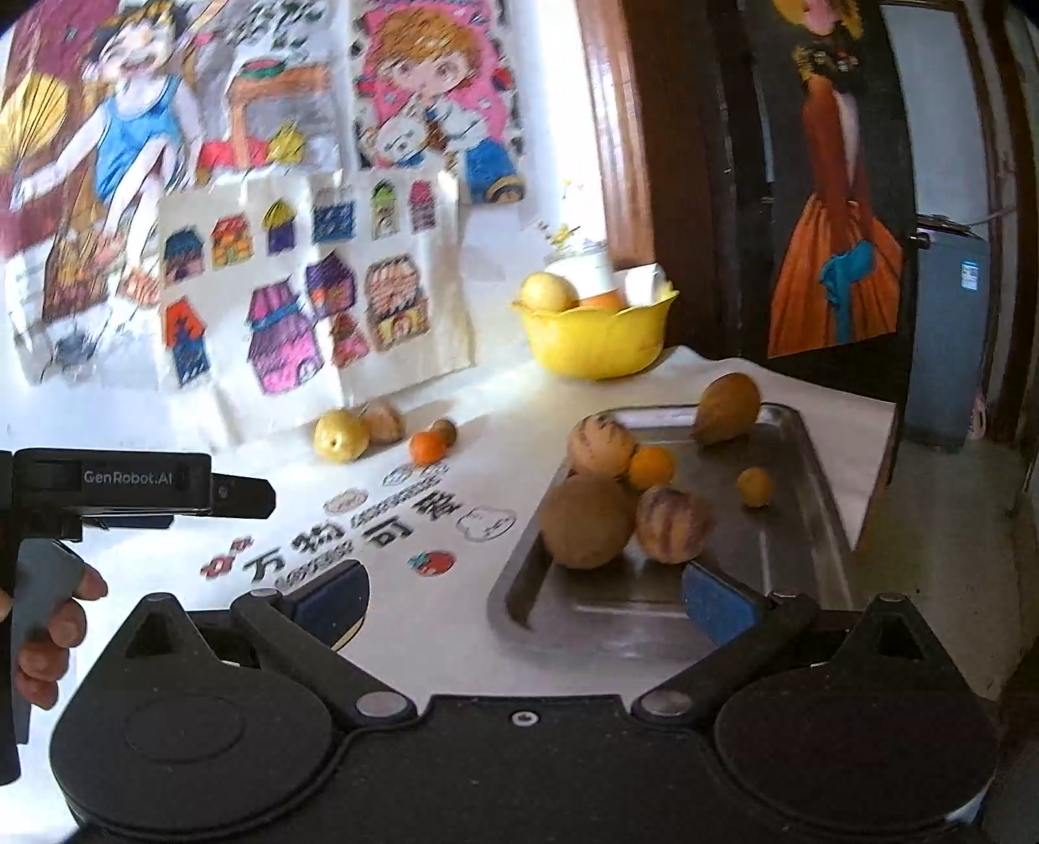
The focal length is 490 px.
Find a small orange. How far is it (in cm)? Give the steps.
Location: (650, 467)
Edges: (627, 473), (673, 459)
Apparent size = √((673 - 627)² + (473 - 459)²) = 48 px
Actual size ≈ 3.6 cm
Distance = focal length · actual size / apparent size = 490 · 3.6 / 48 = 36.8 cm
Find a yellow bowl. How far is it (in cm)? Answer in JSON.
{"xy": [589, 344], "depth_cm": 54.0}
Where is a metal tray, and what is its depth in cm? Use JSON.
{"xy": [625, 608], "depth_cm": 25.4}
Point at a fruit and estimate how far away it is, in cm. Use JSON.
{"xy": [730, 402], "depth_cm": 38.1}
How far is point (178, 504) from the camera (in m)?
0.13
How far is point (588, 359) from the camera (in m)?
0.56
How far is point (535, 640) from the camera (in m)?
0.23
